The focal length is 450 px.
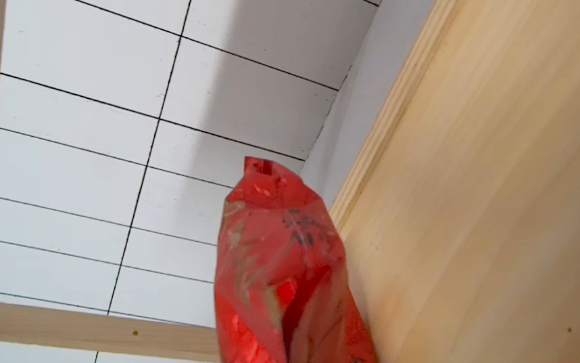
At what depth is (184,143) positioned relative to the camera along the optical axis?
427 millimetres

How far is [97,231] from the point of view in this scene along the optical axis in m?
0.48

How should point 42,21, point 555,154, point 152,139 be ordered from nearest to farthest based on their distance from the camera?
point 555,154, point 42,21, point 152,139

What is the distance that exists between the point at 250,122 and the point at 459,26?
0.810 feet

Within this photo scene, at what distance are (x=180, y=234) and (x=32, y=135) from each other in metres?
0.17

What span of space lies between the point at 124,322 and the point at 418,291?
0.20 metres

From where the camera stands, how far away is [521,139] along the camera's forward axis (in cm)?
15.4

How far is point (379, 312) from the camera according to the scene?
0.714 ft

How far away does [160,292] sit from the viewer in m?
0.55

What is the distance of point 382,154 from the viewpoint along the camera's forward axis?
9.62 inches

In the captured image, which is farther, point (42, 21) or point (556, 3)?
point (42, 21)

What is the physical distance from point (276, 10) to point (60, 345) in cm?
26.5

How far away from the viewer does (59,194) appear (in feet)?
1.48

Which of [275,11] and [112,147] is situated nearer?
[275,11]

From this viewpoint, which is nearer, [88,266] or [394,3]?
[394,3]

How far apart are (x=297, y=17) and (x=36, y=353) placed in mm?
516

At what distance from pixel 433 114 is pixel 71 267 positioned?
17.56 inches

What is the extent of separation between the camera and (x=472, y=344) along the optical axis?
0.16 m

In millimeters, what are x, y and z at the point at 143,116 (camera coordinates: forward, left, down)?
(407, 131, -56)

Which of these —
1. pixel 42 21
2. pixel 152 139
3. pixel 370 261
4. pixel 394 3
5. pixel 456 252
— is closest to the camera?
pixel 456 252

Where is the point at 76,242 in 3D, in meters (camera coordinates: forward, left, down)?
(0.491, 0.225, 0.057)

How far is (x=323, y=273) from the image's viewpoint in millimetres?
106

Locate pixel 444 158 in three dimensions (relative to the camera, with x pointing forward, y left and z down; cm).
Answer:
(19.3, -6.6, -1.0)
